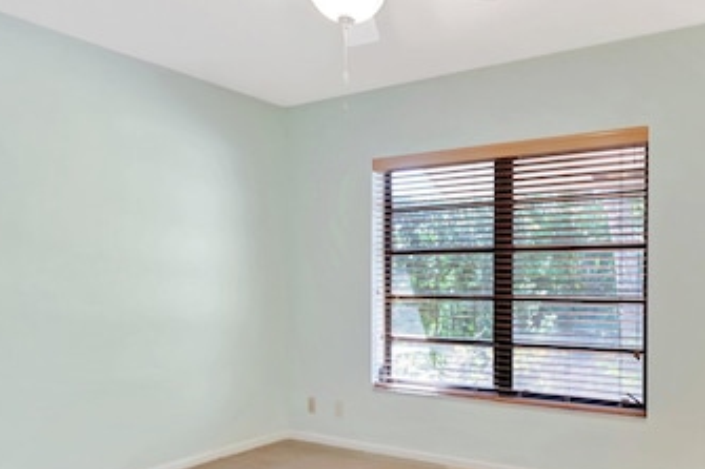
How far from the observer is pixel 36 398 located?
338 cm

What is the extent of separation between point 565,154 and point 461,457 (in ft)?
6.69

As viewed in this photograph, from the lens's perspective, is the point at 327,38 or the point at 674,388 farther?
the point at 327,38

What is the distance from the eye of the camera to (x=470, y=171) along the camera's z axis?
3787 mm

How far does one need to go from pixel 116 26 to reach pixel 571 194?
265cm

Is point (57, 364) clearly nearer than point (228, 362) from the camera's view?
Yes

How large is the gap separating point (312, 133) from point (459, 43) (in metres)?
1.65

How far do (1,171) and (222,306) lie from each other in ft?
4.85

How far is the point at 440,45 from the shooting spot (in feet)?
10.9

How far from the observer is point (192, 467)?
3.93 m

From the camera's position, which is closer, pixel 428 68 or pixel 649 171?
pixel 649 171

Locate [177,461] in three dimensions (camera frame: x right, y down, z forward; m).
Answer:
(-1.09, 1.50, 3.92)

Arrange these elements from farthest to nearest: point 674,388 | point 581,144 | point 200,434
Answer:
point 200,434
point 581,144
point 674,388

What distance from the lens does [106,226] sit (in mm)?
3746

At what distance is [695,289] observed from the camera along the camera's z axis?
2691mm

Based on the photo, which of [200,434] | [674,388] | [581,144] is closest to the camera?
[674,388]

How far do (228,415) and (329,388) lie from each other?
2.36 feet

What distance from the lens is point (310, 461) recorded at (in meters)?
3.87

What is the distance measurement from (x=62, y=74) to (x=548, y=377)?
3240mm

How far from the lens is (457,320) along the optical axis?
149 inches

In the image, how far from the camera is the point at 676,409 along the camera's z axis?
2.69 m

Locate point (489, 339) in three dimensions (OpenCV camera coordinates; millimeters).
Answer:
(914, 694, 3600)

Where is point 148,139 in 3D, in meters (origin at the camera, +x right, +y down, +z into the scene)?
(-1.20, -0.56, 3.98)
